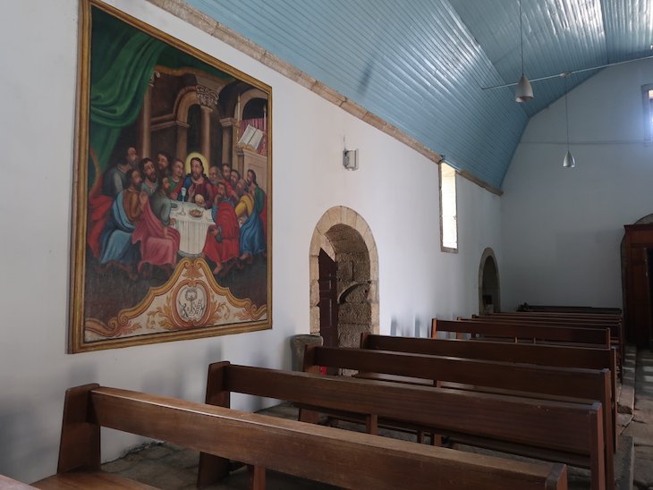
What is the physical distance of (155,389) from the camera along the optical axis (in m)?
3.20

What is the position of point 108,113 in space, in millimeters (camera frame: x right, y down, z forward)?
(-1293, -783, 2955)

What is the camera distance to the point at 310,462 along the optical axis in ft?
5.40

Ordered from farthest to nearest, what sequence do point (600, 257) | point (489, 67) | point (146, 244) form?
1. point (600, 257)
2. point (489, 67)
3. point (146, 244)

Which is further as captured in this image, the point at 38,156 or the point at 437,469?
the point at 38,156

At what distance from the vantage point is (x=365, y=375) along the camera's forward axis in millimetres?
4039

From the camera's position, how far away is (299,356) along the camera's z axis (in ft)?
14.3

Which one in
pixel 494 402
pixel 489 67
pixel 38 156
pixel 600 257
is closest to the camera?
pixel 494 402

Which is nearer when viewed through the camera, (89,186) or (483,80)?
(89,186)

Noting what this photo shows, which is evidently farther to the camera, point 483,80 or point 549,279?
point 549,279

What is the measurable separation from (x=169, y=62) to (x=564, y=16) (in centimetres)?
679

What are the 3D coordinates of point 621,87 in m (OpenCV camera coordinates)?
(6.29, -3.37, 10.63)

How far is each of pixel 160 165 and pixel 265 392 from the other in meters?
1.63

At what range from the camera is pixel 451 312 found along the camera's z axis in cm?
820

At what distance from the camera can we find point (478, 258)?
9797 millimetres

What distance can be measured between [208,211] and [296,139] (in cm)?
137

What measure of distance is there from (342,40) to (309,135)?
1.01m

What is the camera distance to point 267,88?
4.23 meters

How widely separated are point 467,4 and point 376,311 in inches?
156

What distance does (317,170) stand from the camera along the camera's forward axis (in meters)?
4.91

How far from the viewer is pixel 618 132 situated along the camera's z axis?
1063 centimetres

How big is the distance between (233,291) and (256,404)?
37.6 inches

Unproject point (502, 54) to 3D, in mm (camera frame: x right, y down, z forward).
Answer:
(2705, -2926, 7664)
